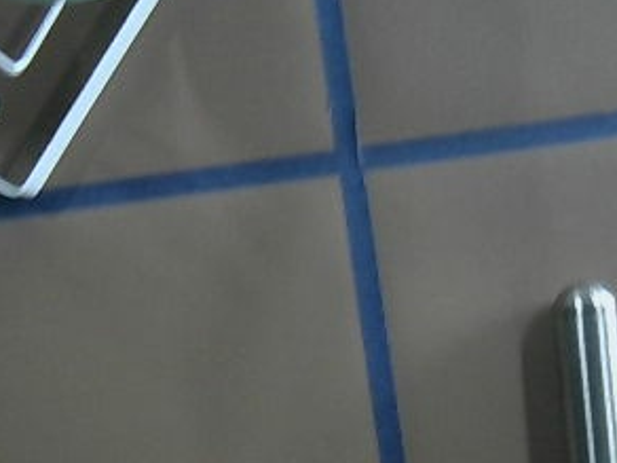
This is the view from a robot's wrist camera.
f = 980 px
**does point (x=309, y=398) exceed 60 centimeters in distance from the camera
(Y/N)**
N.

